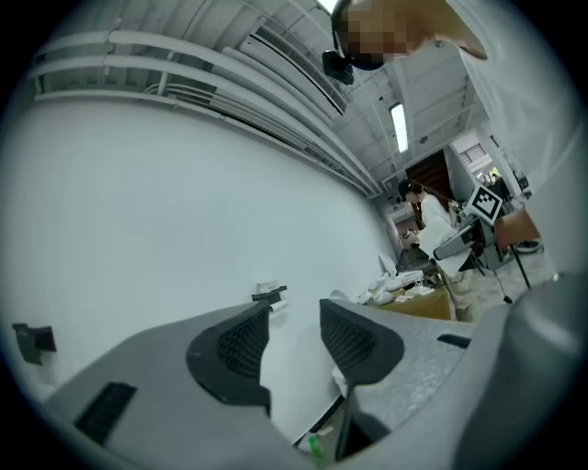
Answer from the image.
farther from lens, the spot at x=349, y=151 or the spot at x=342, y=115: The spot at x=349, y=151
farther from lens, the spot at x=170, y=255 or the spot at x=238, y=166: The spot at x=238, y=166
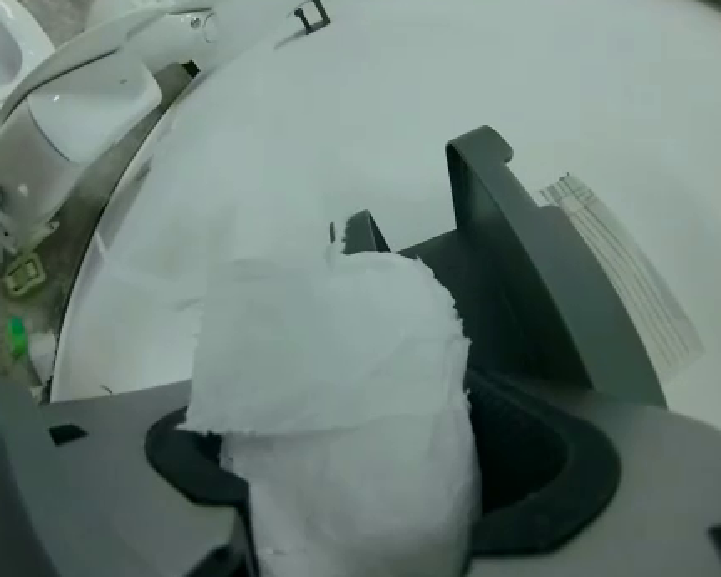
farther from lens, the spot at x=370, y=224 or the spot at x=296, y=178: The spot at x=296, y=178
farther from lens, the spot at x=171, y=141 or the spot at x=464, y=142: The spot at x=171, y=141
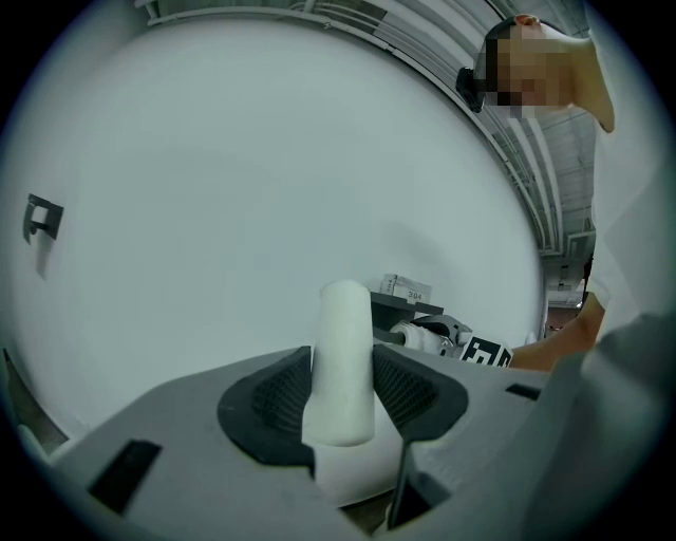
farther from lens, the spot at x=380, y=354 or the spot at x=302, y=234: The spot at x=302, y=234
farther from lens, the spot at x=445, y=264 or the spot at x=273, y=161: The spot at x=445, y=264
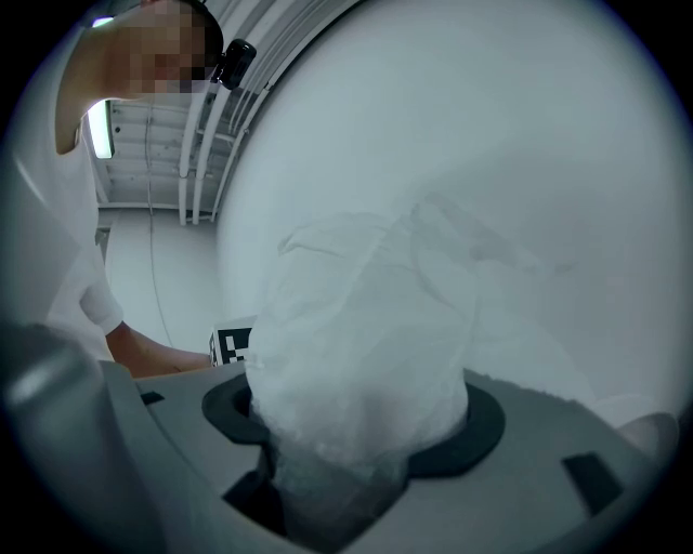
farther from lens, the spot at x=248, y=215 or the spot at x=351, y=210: The spot at x=248, y=215
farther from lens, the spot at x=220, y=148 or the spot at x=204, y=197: The spot at x=204, y=197
